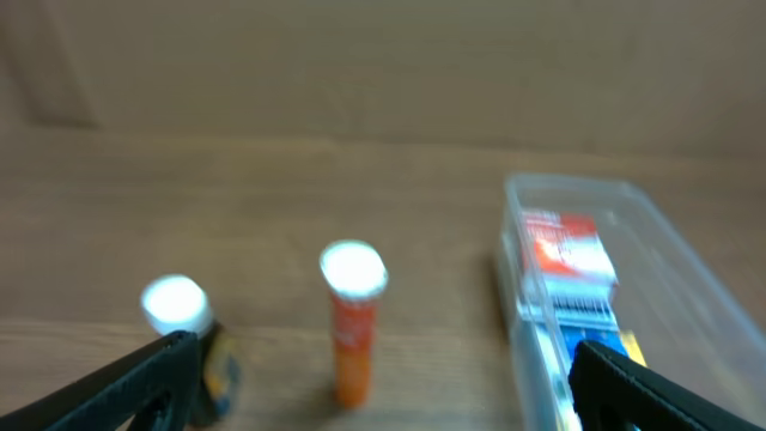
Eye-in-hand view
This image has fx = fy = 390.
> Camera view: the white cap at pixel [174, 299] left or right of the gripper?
left
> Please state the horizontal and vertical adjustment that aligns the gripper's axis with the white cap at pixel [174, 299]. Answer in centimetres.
left by 12.2; down by 7.0
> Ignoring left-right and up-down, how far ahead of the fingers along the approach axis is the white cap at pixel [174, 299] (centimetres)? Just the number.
10.9
